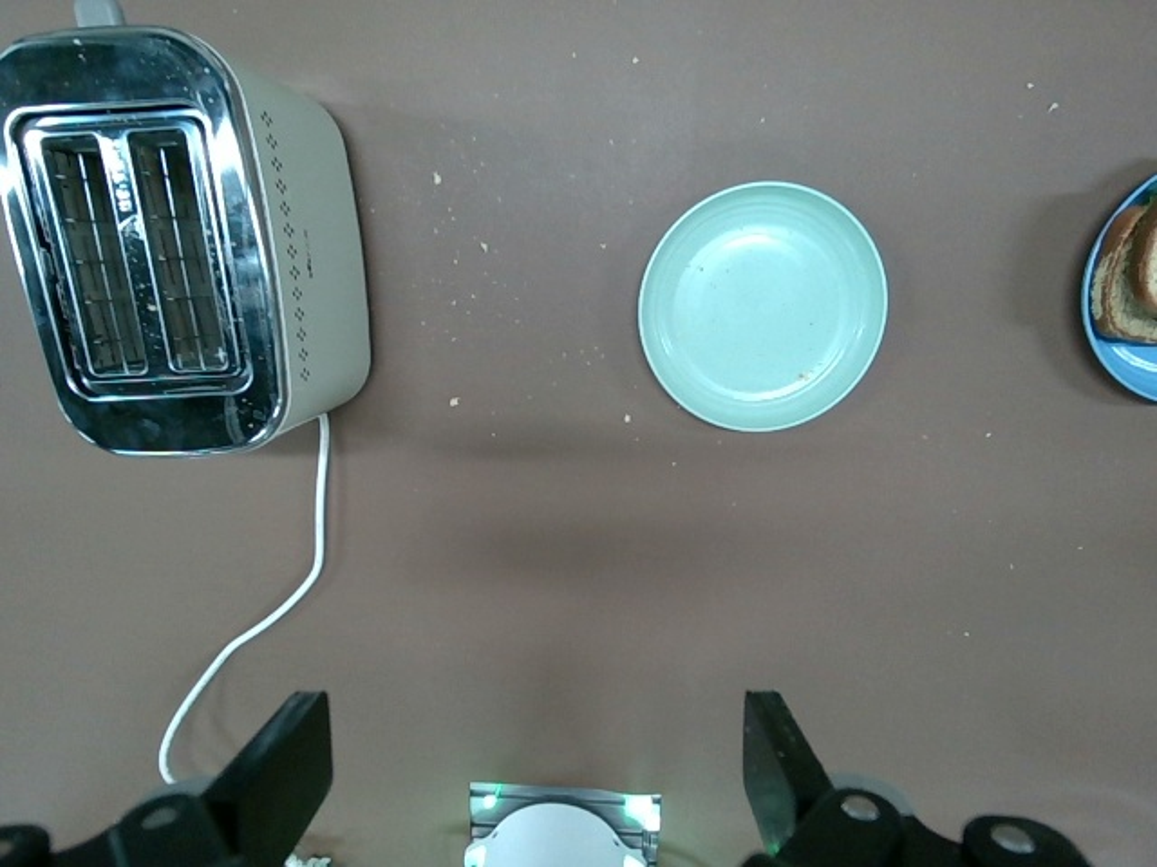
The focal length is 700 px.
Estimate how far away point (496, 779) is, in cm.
71.3
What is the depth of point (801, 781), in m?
0.114
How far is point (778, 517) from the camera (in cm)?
62.8
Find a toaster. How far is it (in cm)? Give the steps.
Location: (178, 188)
Edges: (17, 259), (355, 212)
Apparent size = √((355 - 17)² + (259 - 212)²) = 341 px
True size ≈ 21.9 cm
Depth = focal length · true size / apparent size = 700 · 21.9 / 341 = 45.0 cm
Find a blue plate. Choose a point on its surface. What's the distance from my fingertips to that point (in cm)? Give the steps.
Where the fingertips would meet: pixel (540, 705), depth ≈ 16.4 cm
Blue plate: pixel (765, 284), depth ≈ 57.2 cm
Ahead = object depth - fingertip depth = 57.2 - 16.4 = 40.8 cm
Right of the fingertips ≈ 15.9 cm
Down from the fingertips ≈ -19.0 cm
Straight-line distance = √(ahead² + right² + down²) = √(40.8² + 15.9² + (-19.0)²) = 47.7 cm
